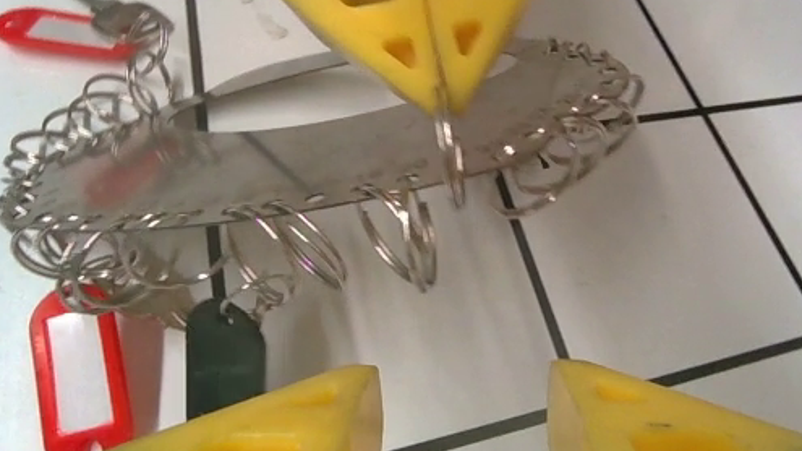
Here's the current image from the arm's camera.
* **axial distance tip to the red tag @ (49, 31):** 0.160 metres
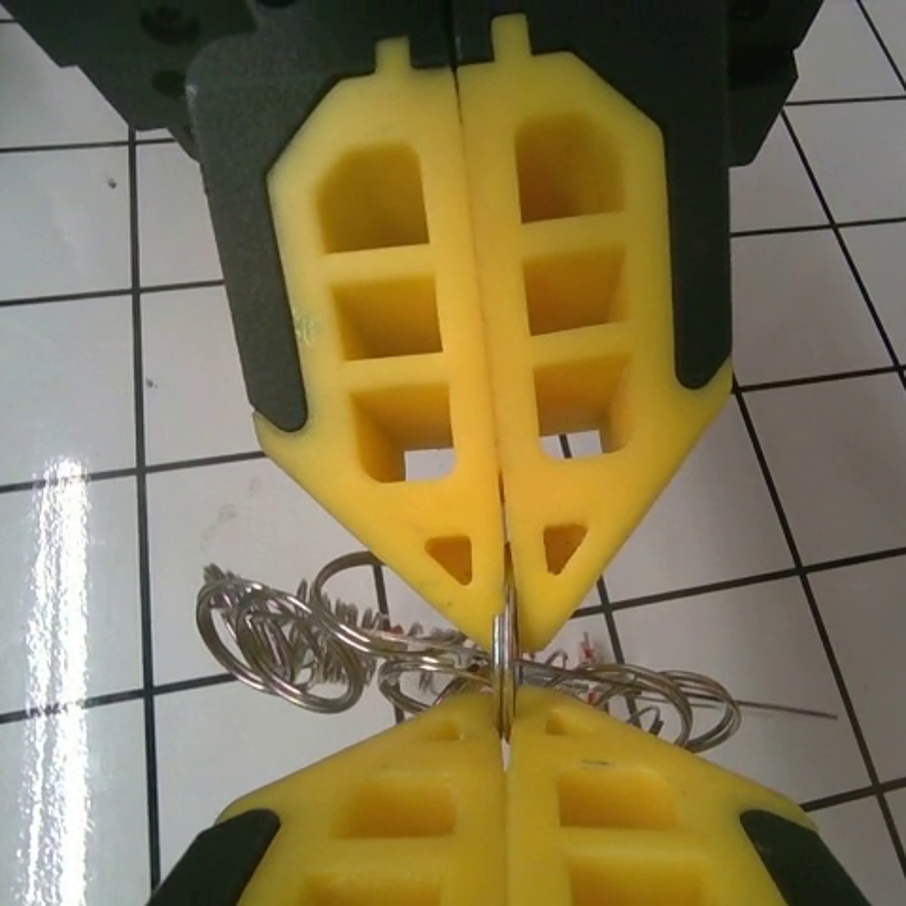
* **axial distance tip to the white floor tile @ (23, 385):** 0.260 metres
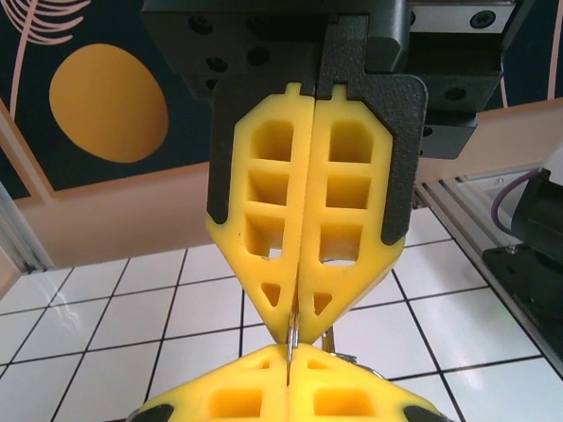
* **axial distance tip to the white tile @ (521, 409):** 0.149 metres
